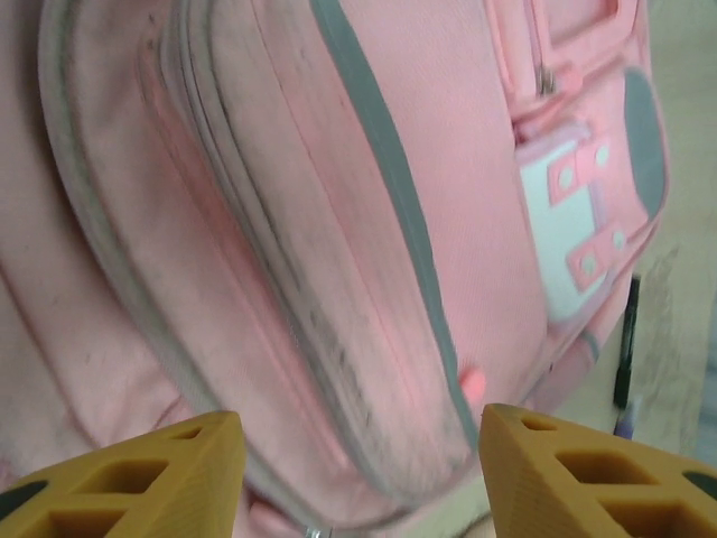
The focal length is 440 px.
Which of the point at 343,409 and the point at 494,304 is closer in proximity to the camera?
the point at 343,409

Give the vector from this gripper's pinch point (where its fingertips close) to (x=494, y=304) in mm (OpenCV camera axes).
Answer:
(67, -16, 118)

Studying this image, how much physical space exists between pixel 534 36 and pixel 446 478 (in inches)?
8.52

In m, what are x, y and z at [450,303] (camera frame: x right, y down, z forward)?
(0.043, 0.016, 0.194)

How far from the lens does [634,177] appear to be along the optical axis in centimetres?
29.1

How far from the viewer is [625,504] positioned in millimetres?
59

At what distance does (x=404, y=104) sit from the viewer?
0.550 ft

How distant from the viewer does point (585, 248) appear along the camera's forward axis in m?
0.263

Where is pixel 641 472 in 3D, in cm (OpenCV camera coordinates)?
(4.2, 3.0, 6.4)

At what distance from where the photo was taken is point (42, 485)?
6.4 cm

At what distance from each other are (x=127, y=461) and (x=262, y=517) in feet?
0.353

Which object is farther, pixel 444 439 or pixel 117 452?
pixel 444 439

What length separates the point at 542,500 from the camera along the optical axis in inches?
2.51

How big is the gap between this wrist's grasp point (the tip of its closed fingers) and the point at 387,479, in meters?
0.090

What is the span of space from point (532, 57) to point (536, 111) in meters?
0.026

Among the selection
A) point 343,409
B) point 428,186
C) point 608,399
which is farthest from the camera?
point 608,399

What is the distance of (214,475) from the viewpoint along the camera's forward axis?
77 mm

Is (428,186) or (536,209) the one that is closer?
(428,186)

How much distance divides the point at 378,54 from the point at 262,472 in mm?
153

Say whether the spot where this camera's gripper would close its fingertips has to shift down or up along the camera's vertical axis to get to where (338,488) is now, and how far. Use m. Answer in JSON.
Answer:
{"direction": "down", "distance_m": 0.054}

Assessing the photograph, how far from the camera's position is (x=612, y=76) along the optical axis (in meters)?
0.268

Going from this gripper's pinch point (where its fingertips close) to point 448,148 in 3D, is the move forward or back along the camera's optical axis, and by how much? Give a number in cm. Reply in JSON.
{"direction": "forward", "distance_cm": 9.1}

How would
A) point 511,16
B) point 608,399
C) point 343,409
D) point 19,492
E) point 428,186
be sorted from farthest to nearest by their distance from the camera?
1. point 608,399
2. point 511,16
3. point 428,186
4. point 343,409
5. point 19,492

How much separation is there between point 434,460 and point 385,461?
0.094ft

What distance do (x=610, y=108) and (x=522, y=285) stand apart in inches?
5.34

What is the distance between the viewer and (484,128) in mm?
198

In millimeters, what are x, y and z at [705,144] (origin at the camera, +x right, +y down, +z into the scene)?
(443, -154, 544)
